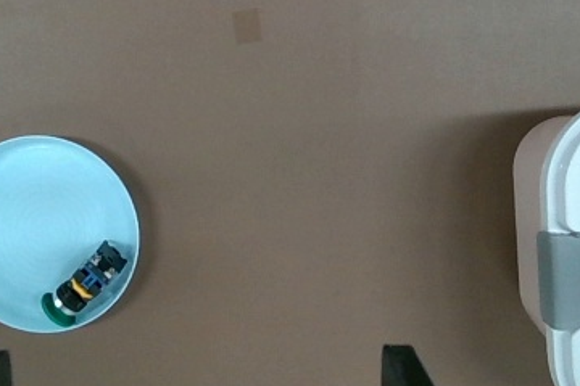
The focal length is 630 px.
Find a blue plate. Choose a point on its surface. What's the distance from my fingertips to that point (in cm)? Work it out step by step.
Where the fingertips would meet: at (201, 358), depth ≈ 16.4 cm
Blue plate: at (36, 203), depth ≈ 58.6 cm
Ahead = object depth - fingertip depth = 58.6 - 16.4 = 42.2 cm
Right of the fingertips ≈ -18.2 cm
Down from the fingertips ≈ 1.4 cm
Total distance = √(ahead² + right² + down²) = √(42.2² + (-18.2)² + 1.4²) = 46.0 cm
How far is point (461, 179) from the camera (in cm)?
56.3
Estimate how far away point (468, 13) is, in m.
0.554
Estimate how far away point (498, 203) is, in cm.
56.2
